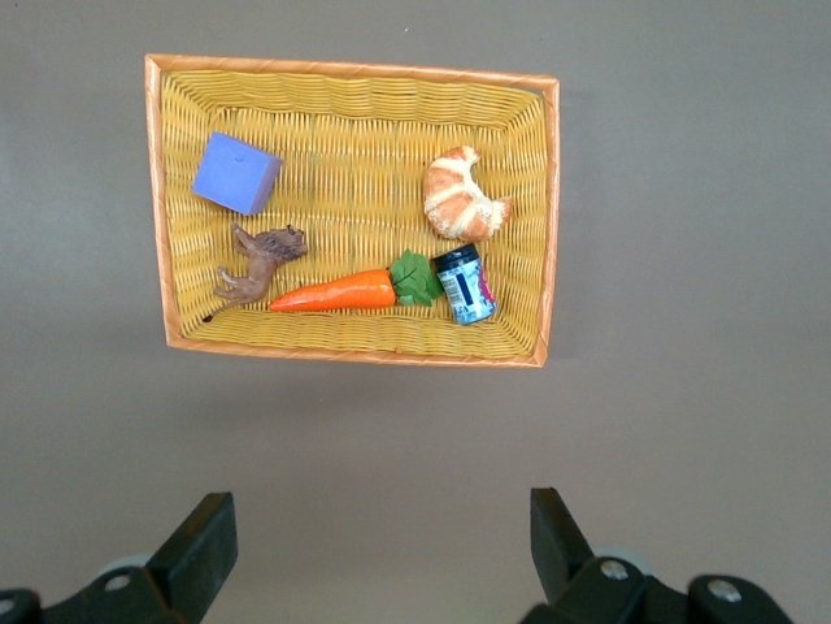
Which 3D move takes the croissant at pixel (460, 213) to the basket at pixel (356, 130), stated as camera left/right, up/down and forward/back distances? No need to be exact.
left: 109mm, then up: 95mm, then forward: 27mm

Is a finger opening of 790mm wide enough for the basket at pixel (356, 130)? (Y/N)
Y

